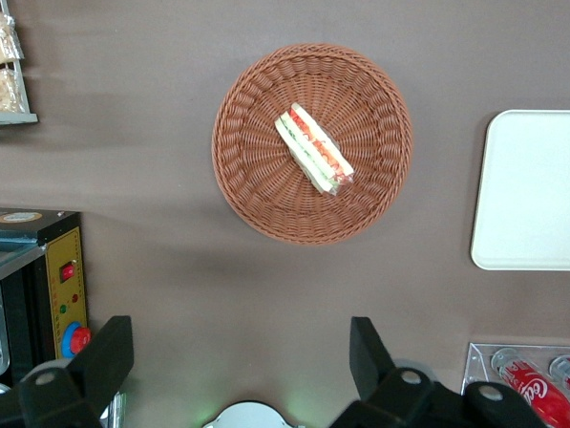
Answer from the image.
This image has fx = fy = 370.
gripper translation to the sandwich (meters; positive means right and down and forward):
0.072, -0.067, 0.356
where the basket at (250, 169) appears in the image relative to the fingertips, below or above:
above
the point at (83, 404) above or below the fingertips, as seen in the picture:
below
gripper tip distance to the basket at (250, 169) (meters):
0.445
